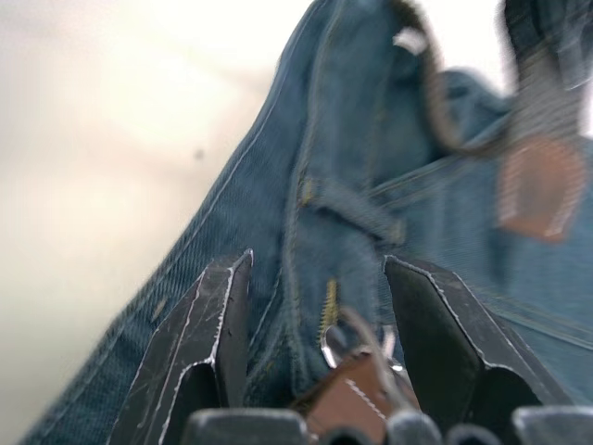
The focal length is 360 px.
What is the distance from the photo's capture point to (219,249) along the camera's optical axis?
11.6cm

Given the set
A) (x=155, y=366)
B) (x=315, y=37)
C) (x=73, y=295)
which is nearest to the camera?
(x=155, y=366)

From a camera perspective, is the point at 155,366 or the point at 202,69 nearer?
the point at 155,366

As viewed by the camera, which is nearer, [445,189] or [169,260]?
[169,260]

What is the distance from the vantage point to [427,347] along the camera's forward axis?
0.076 metres

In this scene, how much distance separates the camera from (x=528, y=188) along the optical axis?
0.412 ft

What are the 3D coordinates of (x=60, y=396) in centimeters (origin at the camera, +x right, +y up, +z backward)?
(-6.8, -5.1, -10.2)

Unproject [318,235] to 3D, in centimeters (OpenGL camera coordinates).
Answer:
(0.7, -0.6, -13.6)

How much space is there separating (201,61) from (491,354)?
0.553 feet

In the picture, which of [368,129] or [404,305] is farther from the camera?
[368,129]

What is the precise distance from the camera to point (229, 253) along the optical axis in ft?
0.386

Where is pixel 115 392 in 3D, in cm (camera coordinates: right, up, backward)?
(-5.2, -4.9, -10.1)

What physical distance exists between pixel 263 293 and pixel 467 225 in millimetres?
110

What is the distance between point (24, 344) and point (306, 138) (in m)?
0.115

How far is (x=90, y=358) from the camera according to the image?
0.108 m

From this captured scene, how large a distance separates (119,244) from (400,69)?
15.2 cm

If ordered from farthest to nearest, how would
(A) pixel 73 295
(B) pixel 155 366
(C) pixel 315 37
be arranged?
(C) pixel 315 37, (A) pixel 73 295, (B) pixel 155 366

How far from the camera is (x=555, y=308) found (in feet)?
0.594

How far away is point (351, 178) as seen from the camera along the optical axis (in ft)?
0.505

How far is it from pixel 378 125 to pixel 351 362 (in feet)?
0.367

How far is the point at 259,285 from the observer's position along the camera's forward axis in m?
0.124

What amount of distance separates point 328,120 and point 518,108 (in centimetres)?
7.1

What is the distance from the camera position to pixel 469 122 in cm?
20.8
